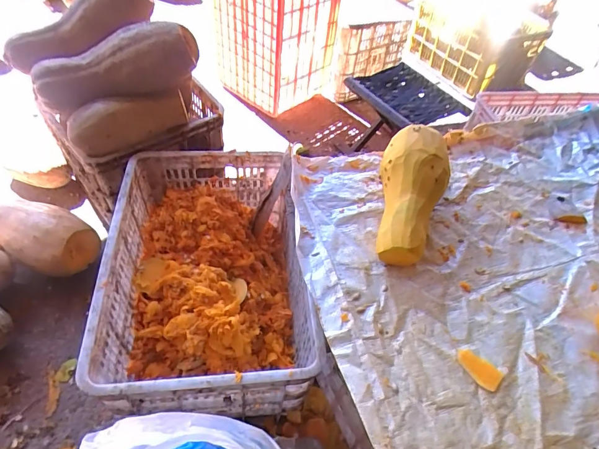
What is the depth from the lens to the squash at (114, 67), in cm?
86.0
